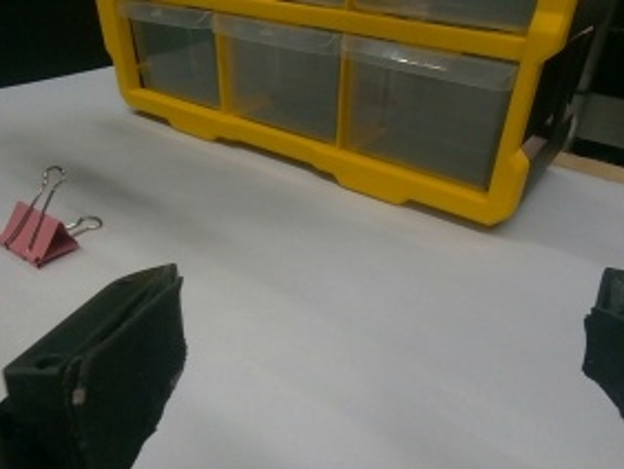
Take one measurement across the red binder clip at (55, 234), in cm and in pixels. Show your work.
Real span: about 3.6 cm
Opposite edges: (30, 206), (71, 251)
Span in pixels = sqrt((71 - 30)^2 + (251 - 206)^2) = 61 px
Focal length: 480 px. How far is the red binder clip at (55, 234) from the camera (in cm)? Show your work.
Depth = focal length * real span / span in pixels = 480 * 3.6 / 61 = 28.3 cm
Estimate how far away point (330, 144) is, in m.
0.370
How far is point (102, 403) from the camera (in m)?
0.070
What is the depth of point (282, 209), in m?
0.336
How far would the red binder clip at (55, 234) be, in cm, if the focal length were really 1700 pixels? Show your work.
Depth = focal length * real span / span in pixels = 1700 * 3.6 / 61 = 100.3 cm
